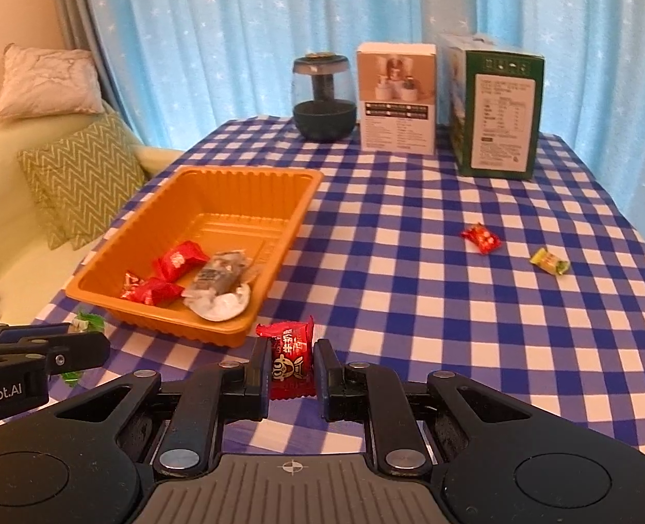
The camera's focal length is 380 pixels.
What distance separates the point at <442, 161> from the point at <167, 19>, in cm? 106.4 centimeters
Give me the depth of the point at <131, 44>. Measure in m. 1.174 meters
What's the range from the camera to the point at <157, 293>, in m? 0.380 meters
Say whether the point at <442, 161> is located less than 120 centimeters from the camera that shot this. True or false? true
